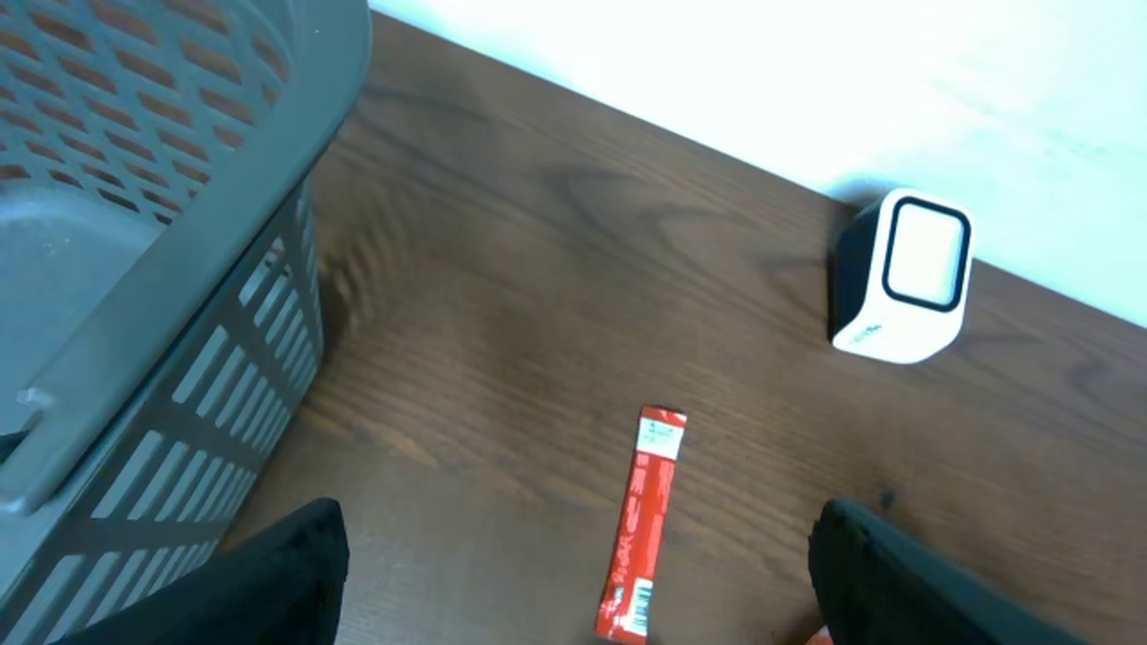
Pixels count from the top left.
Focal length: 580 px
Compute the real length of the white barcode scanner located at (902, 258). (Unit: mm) Maybe 141 mm.
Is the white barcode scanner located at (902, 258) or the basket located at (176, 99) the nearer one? The basket is closer.
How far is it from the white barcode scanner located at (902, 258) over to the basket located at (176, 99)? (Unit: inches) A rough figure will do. About 19 in apart.
